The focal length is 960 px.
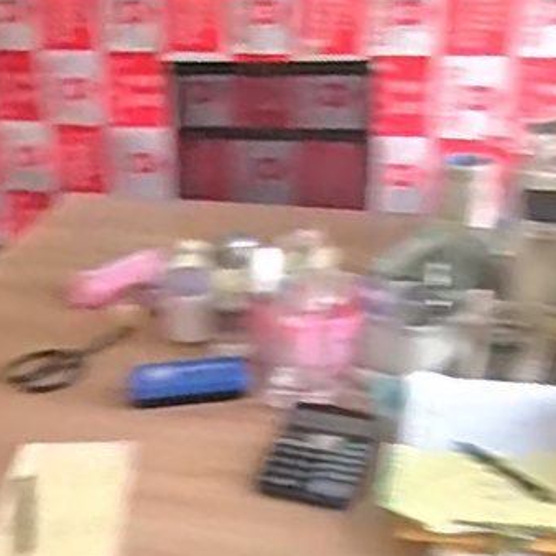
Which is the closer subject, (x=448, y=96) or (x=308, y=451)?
(x=308, y=451)

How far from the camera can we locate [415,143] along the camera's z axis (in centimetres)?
267.1

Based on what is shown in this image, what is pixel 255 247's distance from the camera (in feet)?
4.193

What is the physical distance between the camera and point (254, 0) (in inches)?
106.00

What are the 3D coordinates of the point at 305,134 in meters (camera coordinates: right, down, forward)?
(0.074, -0.406, 2.791)

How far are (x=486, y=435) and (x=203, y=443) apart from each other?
1.053 ft

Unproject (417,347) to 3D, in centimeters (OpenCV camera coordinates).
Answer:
(17.6, 9.1, 123.2)

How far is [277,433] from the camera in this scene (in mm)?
1118

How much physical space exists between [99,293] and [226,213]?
1.402 feet

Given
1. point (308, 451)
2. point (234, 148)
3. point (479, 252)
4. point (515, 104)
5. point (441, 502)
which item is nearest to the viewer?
point (441, 502)

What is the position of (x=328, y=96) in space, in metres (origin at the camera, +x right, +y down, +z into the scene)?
(0.135, -0.498, 2.717)

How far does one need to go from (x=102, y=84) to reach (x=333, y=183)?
744 millimetres

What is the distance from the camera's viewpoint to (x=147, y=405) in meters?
1.238

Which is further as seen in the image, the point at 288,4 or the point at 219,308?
the point at 288,4

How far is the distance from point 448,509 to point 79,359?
0.605m

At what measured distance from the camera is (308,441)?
42.81 inches

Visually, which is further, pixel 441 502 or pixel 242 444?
pixel 242 444

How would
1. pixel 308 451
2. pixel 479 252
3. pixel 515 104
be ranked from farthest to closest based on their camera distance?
pixel 515 104
pixel 479 252
pixel 308 451

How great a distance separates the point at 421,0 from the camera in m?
2.588

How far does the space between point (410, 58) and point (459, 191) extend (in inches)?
43.30

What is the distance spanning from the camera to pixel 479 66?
258.1cm

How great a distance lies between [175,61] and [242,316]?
1.620 m

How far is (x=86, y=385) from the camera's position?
1268 mm
